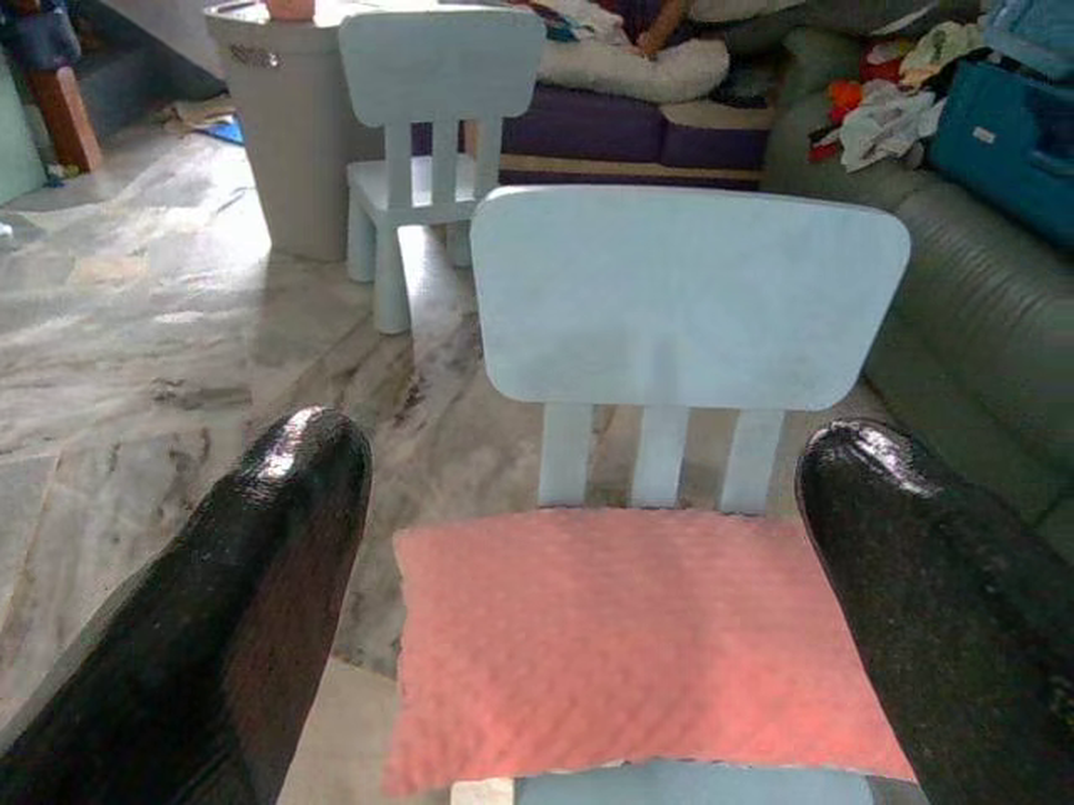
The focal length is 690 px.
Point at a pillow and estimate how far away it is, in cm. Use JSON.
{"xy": [646, 644], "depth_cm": 52.8}
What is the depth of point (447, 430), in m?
1.244
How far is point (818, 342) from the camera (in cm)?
59.8
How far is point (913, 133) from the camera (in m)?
1.270
